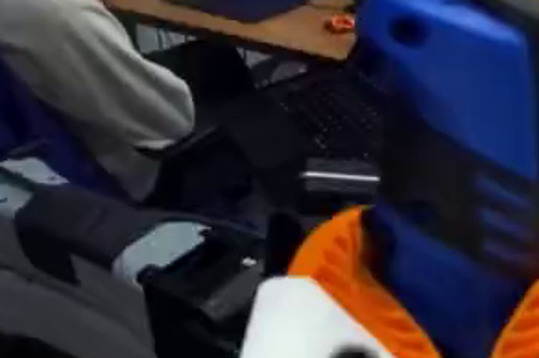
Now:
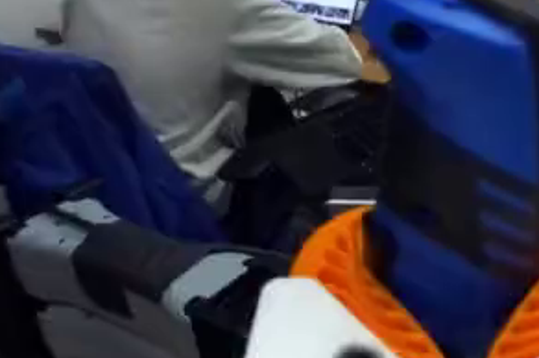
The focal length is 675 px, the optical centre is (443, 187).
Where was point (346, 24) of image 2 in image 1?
out of view
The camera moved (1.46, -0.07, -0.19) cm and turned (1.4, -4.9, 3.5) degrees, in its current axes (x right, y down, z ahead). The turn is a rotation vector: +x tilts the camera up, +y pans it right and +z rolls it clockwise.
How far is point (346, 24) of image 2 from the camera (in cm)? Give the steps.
Same point in image 1: out of view, so can't triangulate
Estimated depth ~ 183.6 cm
